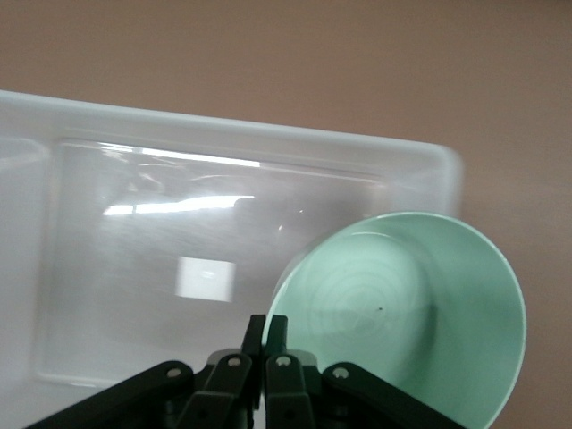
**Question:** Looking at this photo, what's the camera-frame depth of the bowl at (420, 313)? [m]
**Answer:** 0.192

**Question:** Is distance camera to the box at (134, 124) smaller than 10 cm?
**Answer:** no

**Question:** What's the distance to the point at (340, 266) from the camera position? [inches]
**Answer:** 7.4

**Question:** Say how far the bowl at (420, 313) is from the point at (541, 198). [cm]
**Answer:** 21.7

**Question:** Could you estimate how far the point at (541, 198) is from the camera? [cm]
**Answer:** 31.9

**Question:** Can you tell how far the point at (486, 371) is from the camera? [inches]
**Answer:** 6.4

